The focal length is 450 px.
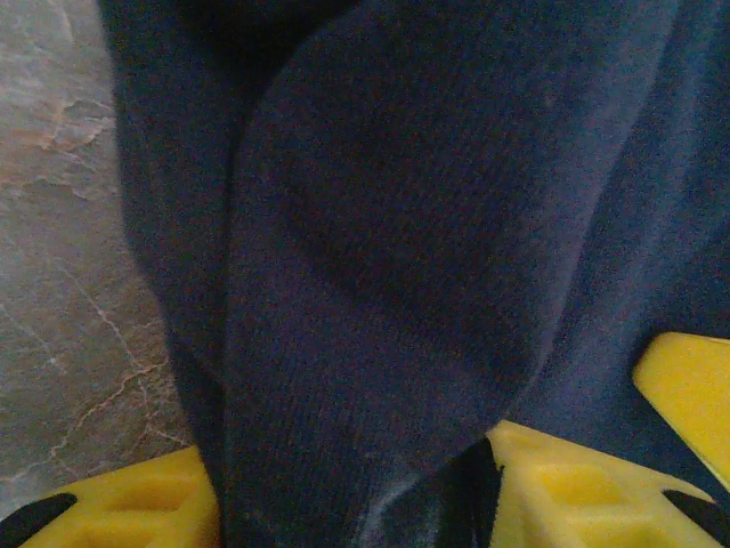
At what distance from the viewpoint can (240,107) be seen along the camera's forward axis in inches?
2.97

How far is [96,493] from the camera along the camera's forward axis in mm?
65

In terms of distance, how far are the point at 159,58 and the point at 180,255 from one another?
0.03m

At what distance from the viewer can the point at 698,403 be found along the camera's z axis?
0.10 meters

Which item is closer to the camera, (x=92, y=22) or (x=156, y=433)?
(x=92, y=22)

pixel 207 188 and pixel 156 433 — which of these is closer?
pixel 207 188

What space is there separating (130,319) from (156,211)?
0.079 feet

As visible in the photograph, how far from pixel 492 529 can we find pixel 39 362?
86mm

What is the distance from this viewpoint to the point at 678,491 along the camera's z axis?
0.203 ft

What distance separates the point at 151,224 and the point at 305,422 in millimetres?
43

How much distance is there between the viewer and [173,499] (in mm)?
71

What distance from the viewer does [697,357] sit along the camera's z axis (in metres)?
0.10

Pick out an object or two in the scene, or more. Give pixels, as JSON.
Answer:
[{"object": "navy t-shirt", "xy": [400, 228]}]

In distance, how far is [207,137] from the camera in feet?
0.24

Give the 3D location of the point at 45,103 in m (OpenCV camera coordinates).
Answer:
(-0.052, -0.028, 0.073)

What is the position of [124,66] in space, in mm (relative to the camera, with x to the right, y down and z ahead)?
(-38, -34, 72)

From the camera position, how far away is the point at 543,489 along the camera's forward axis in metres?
0.06
